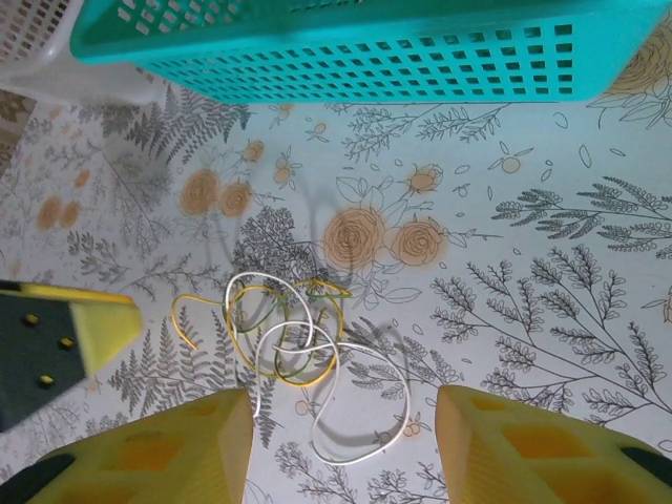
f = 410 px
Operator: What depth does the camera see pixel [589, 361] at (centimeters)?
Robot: approximately 18 centimeters
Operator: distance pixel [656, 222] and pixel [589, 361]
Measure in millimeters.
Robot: approximately 70 millimeters
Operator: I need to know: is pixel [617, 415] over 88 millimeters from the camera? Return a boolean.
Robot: true
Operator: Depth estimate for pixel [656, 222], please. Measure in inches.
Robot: approximately 7 inches
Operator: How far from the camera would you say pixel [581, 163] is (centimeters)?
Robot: approximately 20 centimeters
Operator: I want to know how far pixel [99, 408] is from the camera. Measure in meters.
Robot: approximately 0.31 meters
